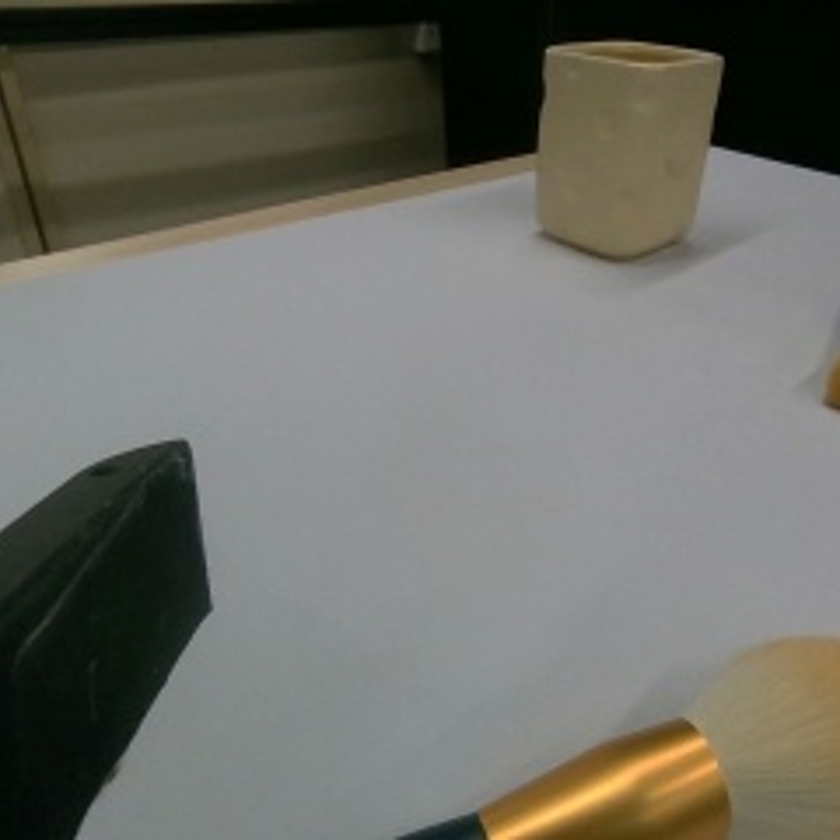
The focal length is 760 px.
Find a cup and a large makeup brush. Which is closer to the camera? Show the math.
Cup: at (628, 89), depth ≈ 39.5 cm
Large makeup brush: at (789, 761), depth ≈ 14.8 cm
Depths: 14.8 < 39.5
Closer to the camera: large makeup brush
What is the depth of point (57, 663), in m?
0.065
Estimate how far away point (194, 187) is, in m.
1.524
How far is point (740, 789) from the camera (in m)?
0.146
